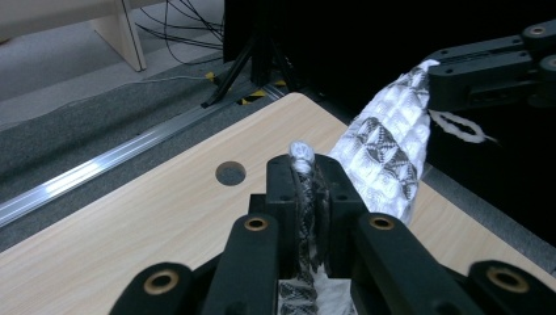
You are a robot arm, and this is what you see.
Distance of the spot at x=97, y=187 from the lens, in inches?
Roughly 44.0 inches from the viewpoint.

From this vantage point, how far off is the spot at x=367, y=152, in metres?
0.115 metres.

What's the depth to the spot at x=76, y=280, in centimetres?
The camera is 34.3 centimetres from the spot at x=76, y=280.

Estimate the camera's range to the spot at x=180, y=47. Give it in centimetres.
Somewhere near 174.6 centimetres.

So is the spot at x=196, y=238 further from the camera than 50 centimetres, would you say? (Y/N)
N

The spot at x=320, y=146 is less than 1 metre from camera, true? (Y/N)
Y

